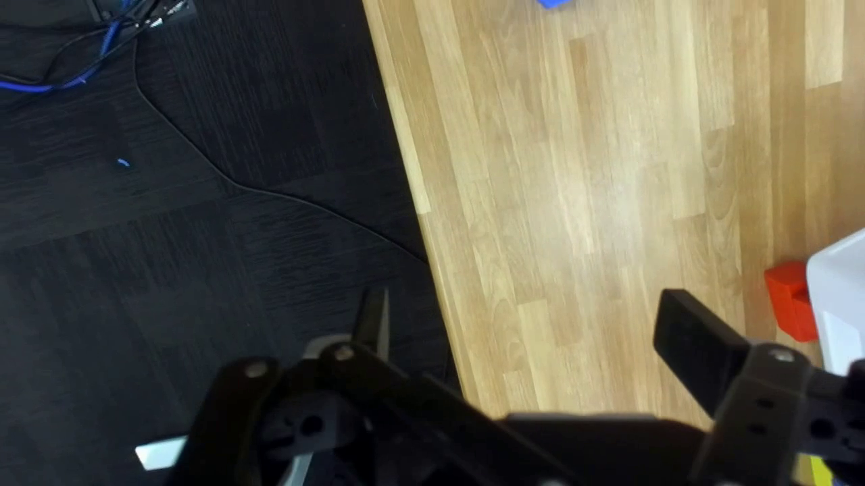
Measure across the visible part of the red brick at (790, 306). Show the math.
Actual span ≈ 6.7 cm
Edge pixels: (783, 262), (796, 341)
Span in pixels = √((796 − 783)² + (341 − 262)²) = 80 px
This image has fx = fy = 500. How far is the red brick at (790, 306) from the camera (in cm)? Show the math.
Distance = focal length × actual span ÷ span in pixels = 500 × 6.7 ÷ 80 = 41.9 cm
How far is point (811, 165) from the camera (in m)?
0.400
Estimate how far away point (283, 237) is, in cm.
128.3
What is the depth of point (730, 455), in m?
0.076
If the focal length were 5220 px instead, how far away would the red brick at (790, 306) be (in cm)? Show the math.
Distance = focal length × actual span ÷ span in pixels = 5220 × 6.7 ÷ 80 = 437.2 cm
